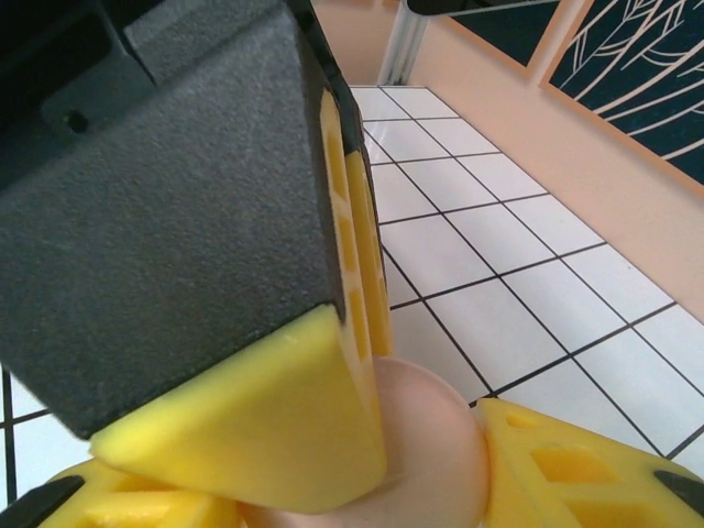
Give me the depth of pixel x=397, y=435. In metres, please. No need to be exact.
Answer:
Around 0.07 m.
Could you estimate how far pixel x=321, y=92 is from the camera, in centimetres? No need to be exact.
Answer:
Maybe 6 cm.
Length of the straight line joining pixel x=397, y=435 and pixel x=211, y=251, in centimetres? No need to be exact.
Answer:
I get 4 cm.
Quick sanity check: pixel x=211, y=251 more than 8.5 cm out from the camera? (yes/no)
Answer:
No.
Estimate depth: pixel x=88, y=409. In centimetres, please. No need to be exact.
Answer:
Somewhere near 5 cm.
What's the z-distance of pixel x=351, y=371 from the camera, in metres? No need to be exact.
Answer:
Looks like 0.05 m.
